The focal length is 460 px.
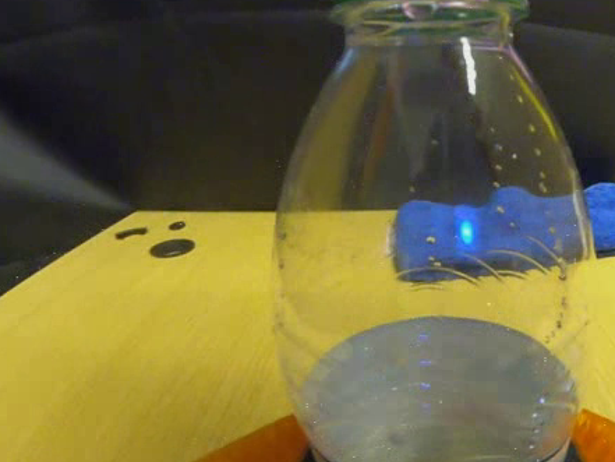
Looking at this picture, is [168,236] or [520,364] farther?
[168,236]

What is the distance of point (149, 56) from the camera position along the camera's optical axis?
443 millimetres

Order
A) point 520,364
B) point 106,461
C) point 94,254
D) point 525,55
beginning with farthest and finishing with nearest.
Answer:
point 94,254 → point 525,55 → point 106,461 → point 520,364

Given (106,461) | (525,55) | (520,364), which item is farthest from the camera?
(525,55)

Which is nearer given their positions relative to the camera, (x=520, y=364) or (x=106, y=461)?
(x=520, y=364)

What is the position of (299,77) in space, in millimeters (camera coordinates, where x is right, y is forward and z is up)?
(-15, 435, 176)

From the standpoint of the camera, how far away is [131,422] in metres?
0.229

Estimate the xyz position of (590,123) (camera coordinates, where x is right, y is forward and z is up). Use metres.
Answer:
(0.310, 0.410, 0.136)

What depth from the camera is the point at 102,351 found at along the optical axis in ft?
0.977

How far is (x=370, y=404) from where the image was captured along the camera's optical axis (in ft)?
0.238

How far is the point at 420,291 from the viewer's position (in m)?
0.066

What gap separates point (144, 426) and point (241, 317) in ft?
0.420

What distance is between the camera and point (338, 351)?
0.074m

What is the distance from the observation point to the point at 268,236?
18.45 inches

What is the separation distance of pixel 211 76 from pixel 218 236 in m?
0.193

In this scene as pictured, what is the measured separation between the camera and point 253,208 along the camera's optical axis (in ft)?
1.757

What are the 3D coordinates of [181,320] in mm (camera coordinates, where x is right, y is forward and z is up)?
(-100, 332, -77)

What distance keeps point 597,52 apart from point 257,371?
0.469 metres

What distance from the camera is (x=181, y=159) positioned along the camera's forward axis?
0.510 metres

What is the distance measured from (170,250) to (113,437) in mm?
265

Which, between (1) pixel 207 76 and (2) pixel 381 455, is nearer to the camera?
(2) pixel 381 455

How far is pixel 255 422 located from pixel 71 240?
463mm

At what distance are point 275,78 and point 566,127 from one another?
1.066ft
